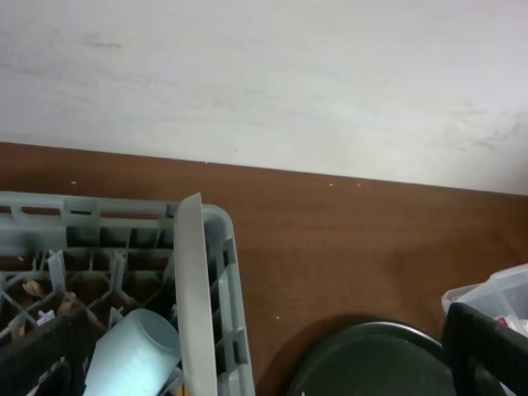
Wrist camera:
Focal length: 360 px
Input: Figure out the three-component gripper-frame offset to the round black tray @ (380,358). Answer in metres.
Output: 0.147 to the right; 0.329 down; 0.264 forward
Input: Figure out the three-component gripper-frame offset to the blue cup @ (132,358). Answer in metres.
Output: 0.105 to the left; 0.157 down; 0.119 forward
